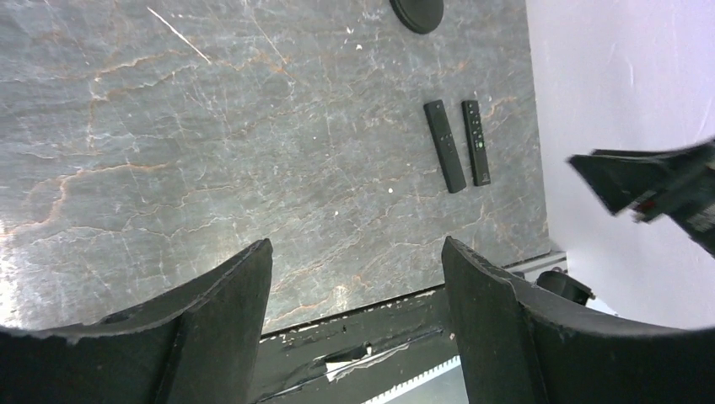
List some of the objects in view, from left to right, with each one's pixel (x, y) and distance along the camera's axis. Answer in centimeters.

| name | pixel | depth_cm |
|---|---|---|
| black remote control | [442, 135] | 58.3 |
| black remote control | [475, 136] | 63.3 |

